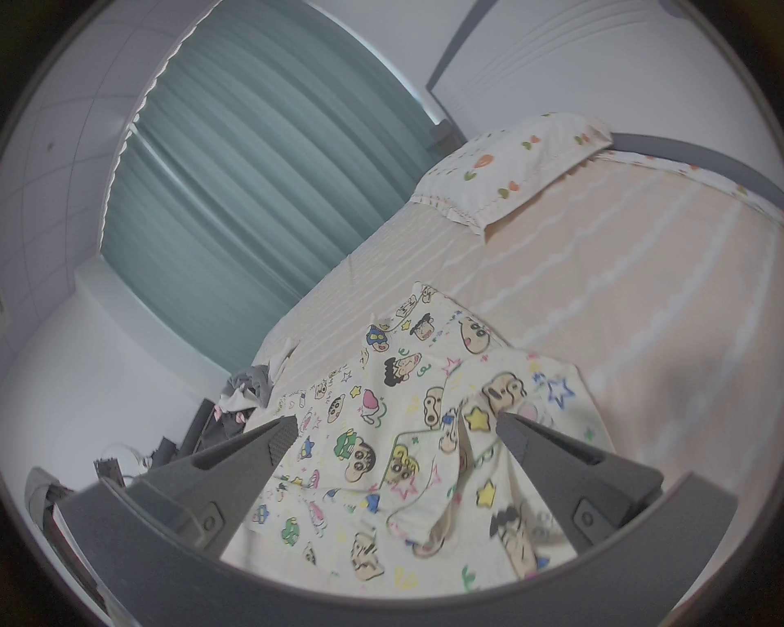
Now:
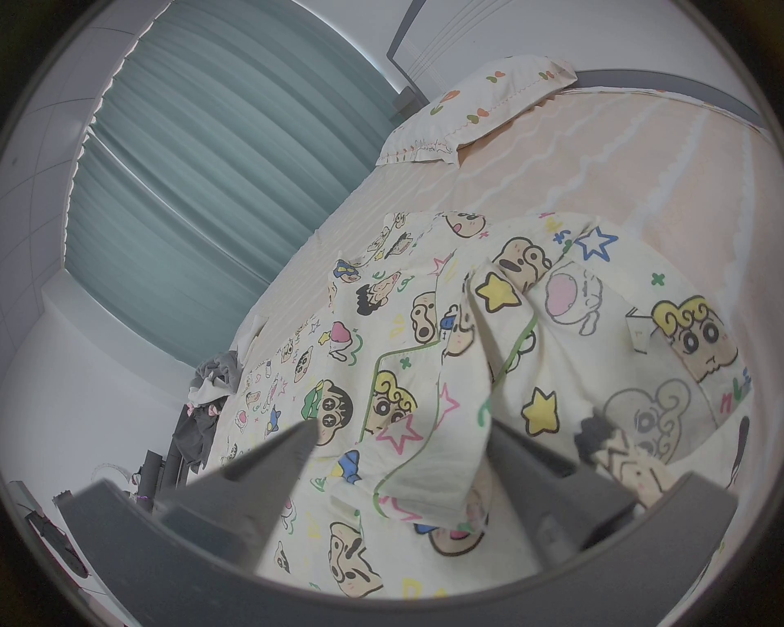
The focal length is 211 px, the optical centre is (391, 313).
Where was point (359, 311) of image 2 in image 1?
[386, 382]
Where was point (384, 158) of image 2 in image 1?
[418, 197]
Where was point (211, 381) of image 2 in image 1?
[242, 392]
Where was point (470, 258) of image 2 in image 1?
[470, 377]
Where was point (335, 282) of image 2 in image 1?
[368, 348]
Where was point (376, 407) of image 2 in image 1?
[392, 467]
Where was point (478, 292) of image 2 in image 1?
[465, 417]
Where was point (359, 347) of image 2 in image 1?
[384, 413]
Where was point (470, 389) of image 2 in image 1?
[448, 475]
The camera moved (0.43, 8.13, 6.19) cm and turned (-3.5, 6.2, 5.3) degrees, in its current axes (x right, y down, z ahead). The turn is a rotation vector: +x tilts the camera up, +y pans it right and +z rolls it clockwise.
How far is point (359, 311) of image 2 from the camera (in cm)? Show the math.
In image 1: (386, 382)
Lens distortion: small
Corrected for the turn = (386, 382) rotated by (3.5, -6.2, -5.3) degrees = (369, 370)
Disparity in y = 370 - 311 = 59 px
Pixels from centre = 370 - 313 = 57 px
Depth = (focal length · move down - pixels from centre · move ahead) / disparity = (211 · 8.13 - 57 · 6.19) / 59 = (1715.43 - 352.83) / 59 = 1362.6 / 59 = 23.1 cm
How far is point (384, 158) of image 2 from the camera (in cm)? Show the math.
In image 1: (418, 197)
Lens distortion: too large to triangulate
Depth ≈ 76.0 cm
